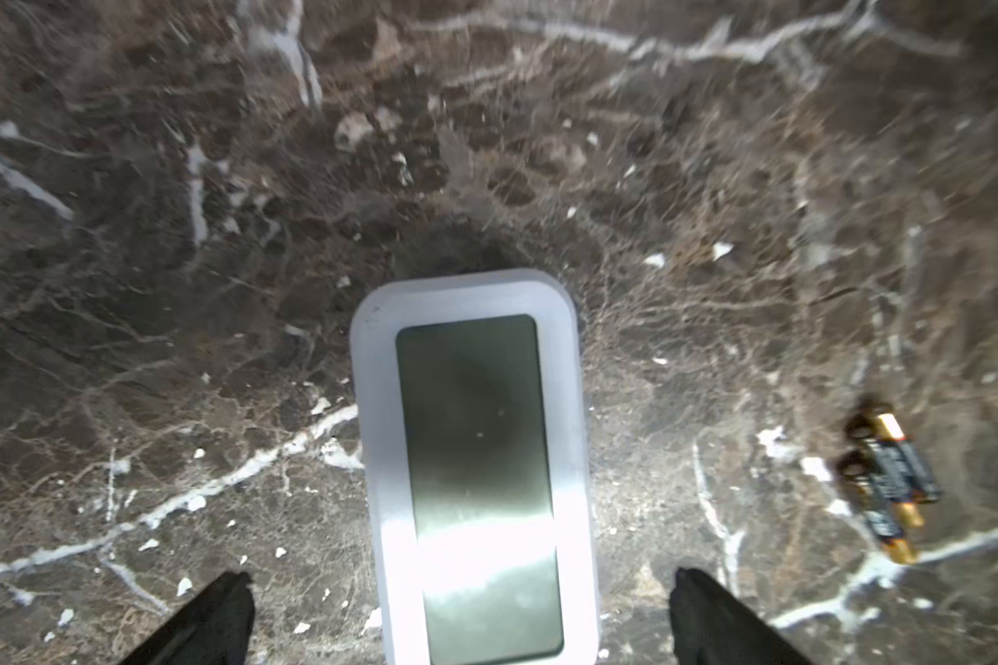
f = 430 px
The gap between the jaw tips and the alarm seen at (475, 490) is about 5cm.
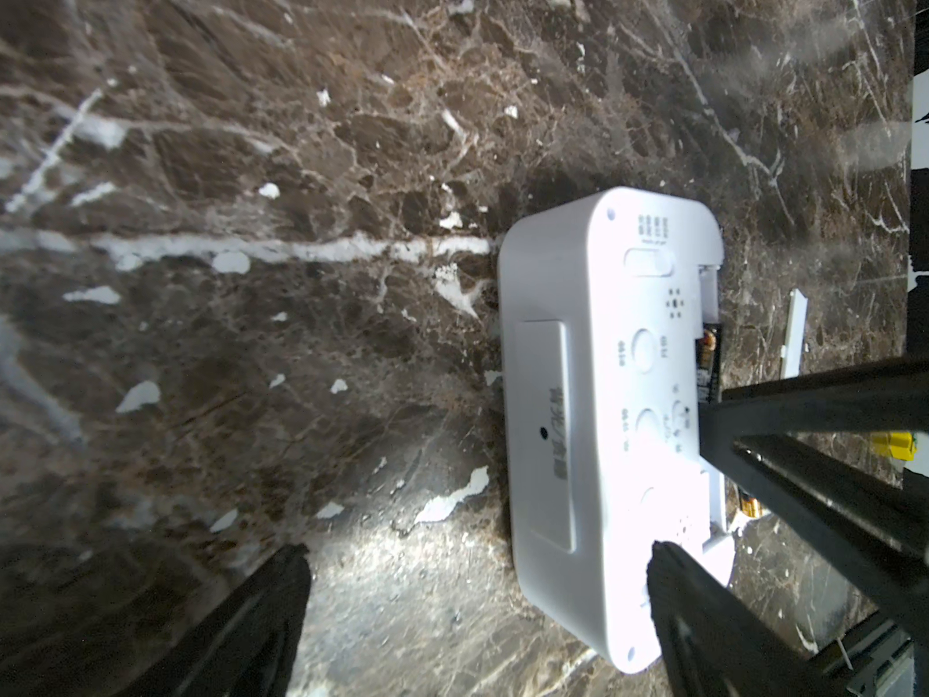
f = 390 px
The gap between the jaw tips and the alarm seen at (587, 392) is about 5cm.
